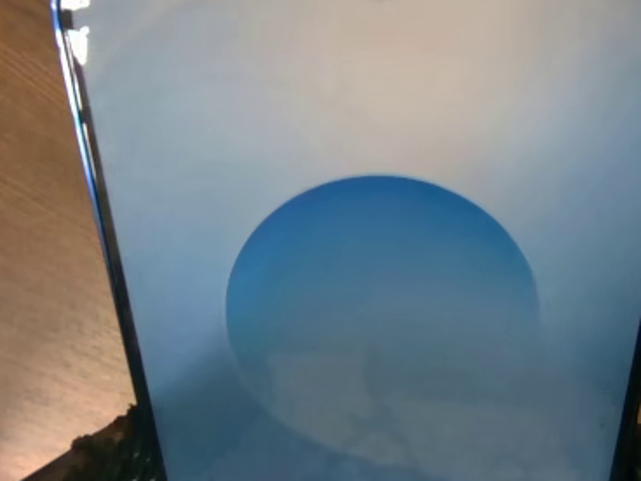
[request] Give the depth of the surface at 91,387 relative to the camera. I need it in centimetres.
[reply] 33.0
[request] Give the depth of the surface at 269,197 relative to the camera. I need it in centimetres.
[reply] 7.3
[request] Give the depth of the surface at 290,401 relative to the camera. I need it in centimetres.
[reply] 8.2
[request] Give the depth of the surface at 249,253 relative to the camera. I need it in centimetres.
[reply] 7.6
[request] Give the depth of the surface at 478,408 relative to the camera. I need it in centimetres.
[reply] 7.8
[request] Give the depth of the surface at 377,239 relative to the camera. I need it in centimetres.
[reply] 7.2
